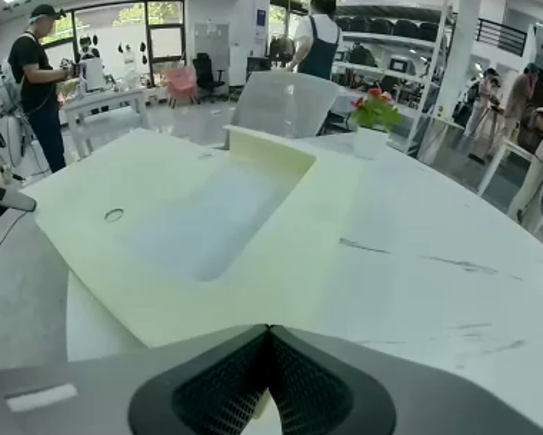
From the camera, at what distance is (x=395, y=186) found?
1.231 ft

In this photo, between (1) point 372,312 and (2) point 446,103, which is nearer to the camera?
(1) point 372,312

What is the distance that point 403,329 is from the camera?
0.17 meters

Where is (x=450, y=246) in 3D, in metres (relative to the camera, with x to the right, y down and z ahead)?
(0.262, 0.042, 0.259)

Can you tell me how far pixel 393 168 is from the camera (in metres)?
0.44

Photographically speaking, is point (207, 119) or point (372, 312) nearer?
point (372, 312)

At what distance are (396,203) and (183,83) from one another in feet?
17.16

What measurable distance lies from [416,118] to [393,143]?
51.5cm

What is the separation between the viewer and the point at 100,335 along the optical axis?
14.2 centimetres

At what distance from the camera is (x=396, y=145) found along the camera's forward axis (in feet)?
8.55

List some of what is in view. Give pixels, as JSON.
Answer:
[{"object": "folder", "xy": [199, 223]}]

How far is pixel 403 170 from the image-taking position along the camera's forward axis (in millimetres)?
433

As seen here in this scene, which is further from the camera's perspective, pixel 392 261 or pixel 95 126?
pixel 95 126

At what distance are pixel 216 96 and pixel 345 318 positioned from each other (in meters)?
6.07

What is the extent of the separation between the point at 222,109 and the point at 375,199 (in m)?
4.65

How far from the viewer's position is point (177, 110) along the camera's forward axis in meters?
4.15

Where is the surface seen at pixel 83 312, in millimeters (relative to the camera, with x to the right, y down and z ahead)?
(-176, 89, 152)

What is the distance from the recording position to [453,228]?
29.3 centimetres
